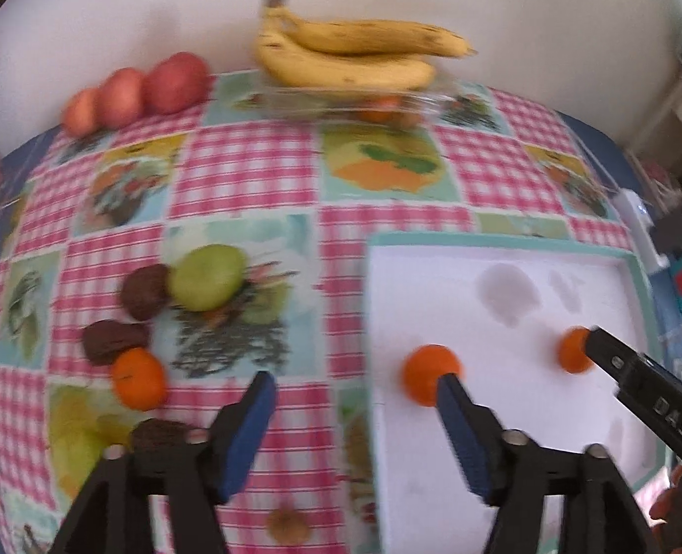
Input: Distance of pixel <513, 286> from camera < 0.089 m? Yes or no?
Output: no
Input: Tell me the distance from the viewpoint to pixel <337, 168>. Tell me briefly.
Output: Pixel <337, 168> has a depth from the camera of 0.224 m.
Input: Calculate the distance from pixel <467, 170> to pixel <514, 229>. Tell me briefly.
Output: Going straight from pixel <467, 170> to pixel <514, 229> covers 0.066 m.
Input: What depth does the camera see pixel <467, 170> at? Tell me briefly.
Output: The distance from the camera to pixel <467, 170> is 0.236 m.
Input: Which has more distance from the camera: pixel <162, 522> or pixel <514, 229>? Tell me briefly.
Output: Ranking pixel <514, 229> and pixel <162, 522> by depth, the farther comes out as pixel <514, 229>.
Input: What's the distance to pixel <251, 440> from the camera position? Tell me briefly.
Output: Pixel <251, 440> appears at a camera distance of 0.084 m.
Input: Is it more than 0.22 m from the camera to pixel <158, 316>? Yes or no?
Output: no
Input: How far are pixel <337, 168> and pixel <251, 440> from each other? Tell me briefly.
Output: Measured point to point, pixel <337, 168> and pixel <251, 440> are 0.196 m apart.
